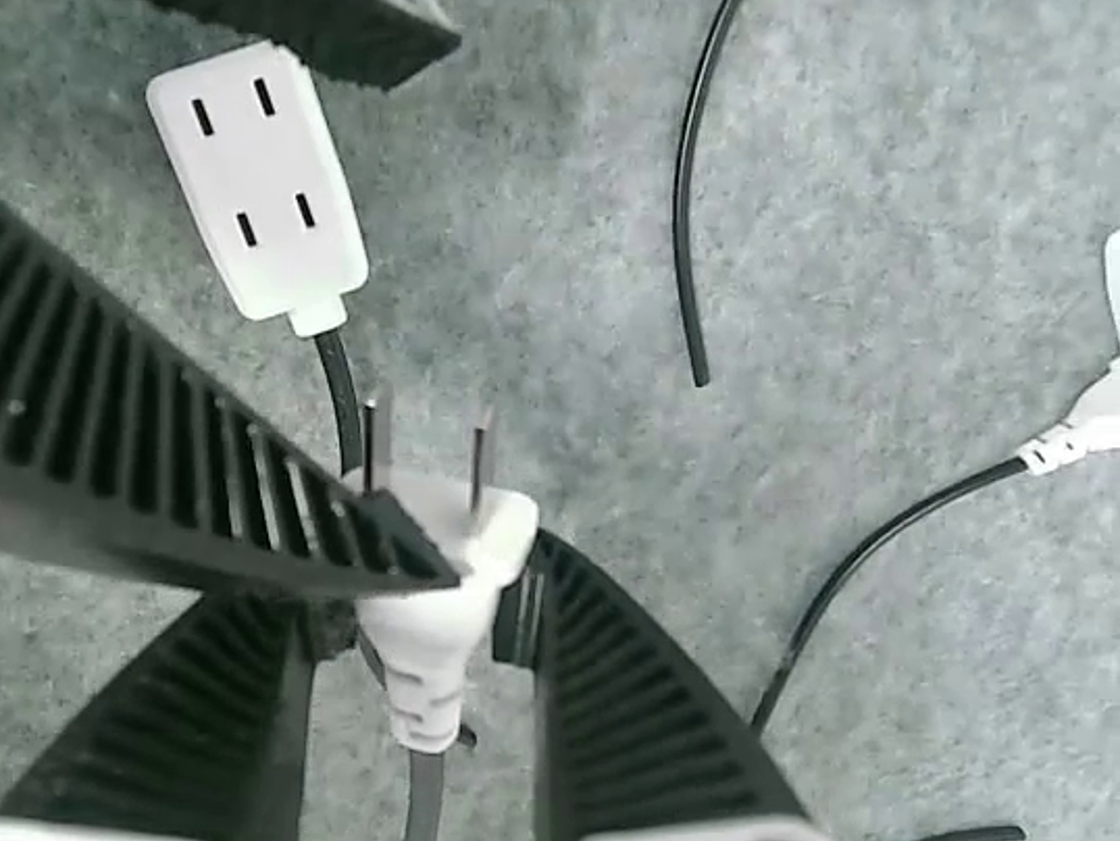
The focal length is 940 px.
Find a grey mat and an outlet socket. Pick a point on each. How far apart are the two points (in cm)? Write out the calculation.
Grey mat: at (881, 169), depth ~ 22.2 cm
Outlet socket: at (255, 173), depth ~ 17.9 cm
Gap in the image plane ~ 13.8 cm
Depth gap = 22.2 - 17.9 = 4.3 cm
Total distance = sqrt(gap in the image plane**2 + depth gap**2) = sqrt(13.8**2 + 4.3**2) = 14.5 cm
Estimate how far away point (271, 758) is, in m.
0.090
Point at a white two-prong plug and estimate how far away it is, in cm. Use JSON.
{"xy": [459, 525], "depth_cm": 11.5}
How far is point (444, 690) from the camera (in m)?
0.119
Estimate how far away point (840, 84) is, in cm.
21.3
